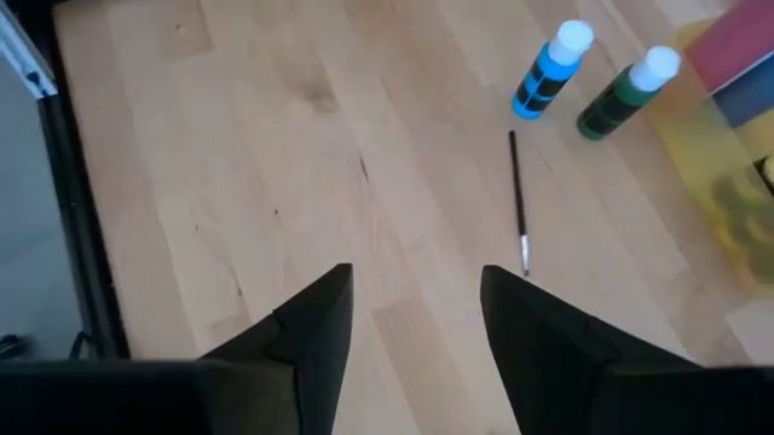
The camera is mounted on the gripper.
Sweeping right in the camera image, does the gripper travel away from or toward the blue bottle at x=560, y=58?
Toward.
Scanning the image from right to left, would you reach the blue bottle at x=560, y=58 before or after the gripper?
Before.
